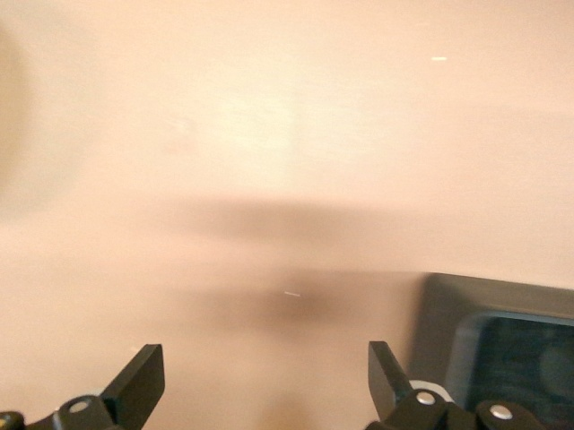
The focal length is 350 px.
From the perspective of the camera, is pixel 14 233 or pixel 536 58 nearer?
pixel 536 58

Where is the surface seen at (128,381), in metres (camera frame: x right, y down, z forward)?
(-0.055, 0.056, 0.118)

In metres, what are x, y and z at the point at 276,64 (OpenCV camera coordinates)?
(-0.010, -0.123, 0.274)

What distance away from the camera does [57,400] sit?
1.047ft

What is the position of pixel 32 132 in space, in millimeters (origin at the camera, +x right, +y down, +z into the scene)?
(-211, -71, 283)

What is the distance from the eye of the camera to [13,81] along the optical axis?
27.8cm

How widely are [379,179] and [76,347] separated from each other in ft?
1.005

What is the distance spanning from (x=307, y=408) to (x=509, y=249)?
230 mm

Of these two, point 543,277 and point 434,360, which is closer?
point 434,360

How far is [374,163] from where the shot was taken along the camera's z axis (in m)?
0.285

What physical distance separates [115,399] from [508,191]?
0.308m

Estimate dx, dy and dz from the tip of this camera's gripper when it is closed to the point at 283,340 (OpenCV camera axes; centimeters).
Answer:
(0.5, 4.7, 14.5)

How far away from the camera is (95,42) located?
0.272m

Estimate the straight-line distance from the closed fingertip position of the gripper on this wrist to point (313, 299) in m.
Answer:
0.143

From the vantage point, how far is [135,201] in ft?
0.956

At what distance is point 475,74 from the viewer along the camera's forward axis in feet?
0.898

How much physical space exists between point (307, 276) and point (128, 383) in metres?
0.196

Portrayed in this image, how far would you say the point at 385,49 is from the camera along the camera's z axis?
10.69 inches

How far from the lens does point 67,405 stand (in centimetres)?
10.3

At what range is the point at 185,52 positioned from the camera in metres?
0.273

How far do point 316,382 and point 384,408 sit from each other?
8.21 inches

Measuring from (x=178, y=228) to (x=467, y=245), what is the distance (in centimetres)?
24.7

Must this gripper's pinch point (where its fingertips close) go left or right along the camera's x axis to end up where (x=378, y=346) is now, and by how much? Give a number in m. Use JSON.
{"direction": "right", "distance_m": 0.046}

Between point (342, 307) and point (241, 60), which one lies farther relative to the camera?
point (342, 307)

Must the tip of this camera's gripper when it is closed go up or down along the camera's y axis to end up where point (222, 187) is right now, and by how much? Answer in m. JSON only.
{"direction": "up", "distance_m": 0.088}
